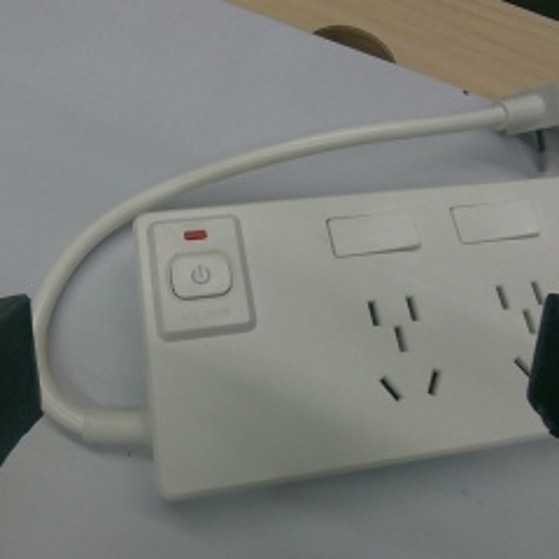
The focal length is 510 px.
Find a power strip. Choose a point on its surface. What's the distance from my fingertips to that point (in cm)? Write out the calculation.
Where the fingertips would meet: at (274, 308), depth ≈ 11.2 cm
Power strip: at (343, 308), depth ≈ 15.6 cm
Forward = object depth − fingertip depth = 15.6 − 11.2 = 4.4 cm
Right of the fingertips ≈ 2.5 cm
Down from the fingertips ≈ 0.3 cm
Distance = √(forward² + right² + down²) = √(4.4² + 2.5² + 0.3²) = 5.1 cm
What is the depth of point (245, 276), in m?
0.156
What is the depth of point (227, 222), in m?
0.161
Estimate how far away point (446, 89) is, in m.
0.221
